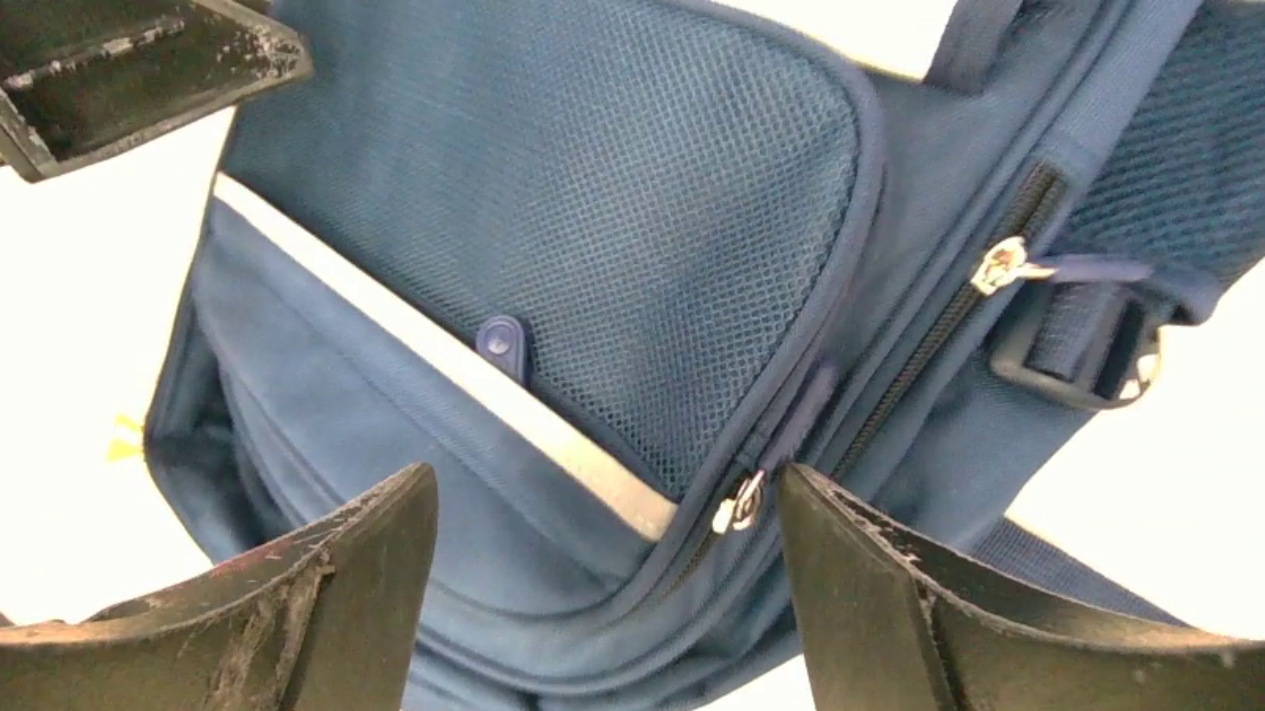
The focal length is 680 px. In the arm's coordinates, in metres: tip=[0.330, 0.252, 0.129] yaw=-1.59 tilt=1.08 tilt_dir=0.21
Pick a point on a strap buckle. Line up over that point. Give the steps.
Strap buckle: at (1100, 378)
Where the gripper would land: (621, 476)
Gap right in the image: about 0.107 m
Gap up in the image: about 0.025 m
Image right, in the arm's axes = (cos(yaw), sin(yaw)) = (cos(-1.59), sin(-1.59)) = (-0.019, -1.000)
Image up, in the arm's axes = (-sin(yaw), cos(yaw)) = (1.000, -0.019)
Move = gap right * image right + gap up * image up = 0.107 * (-0.019, -1.000) + 0.025 * (1.000, -0.019) = (0.023, -0.107) m
Target = tip + move = (0.330, 0.252) + (0.023, -0.107) = (0.353, 0.145) m
Length of the move = sqrt(0.023^2 + (-0.107)^2) = 0.109 m
Already lined up (within 0.02 m)? 0.109 >= 0.02, so no
